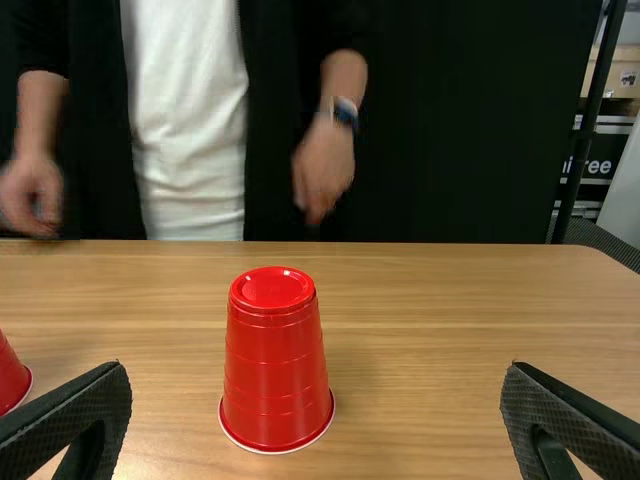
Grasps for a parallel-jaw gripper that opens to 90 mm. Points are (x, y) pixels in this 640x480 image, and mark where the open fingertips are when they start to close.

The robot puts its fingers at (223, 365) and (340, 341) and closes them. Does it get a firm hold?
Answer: No

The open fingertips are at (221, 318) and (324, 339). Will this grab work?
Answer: Yes

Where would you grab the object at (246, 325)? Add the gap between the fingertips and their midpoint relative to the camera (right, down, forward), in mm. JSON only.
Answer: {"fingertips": [[211, 334], [334, 326]], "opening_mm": 90, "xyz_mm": [-29, 65, 285]}

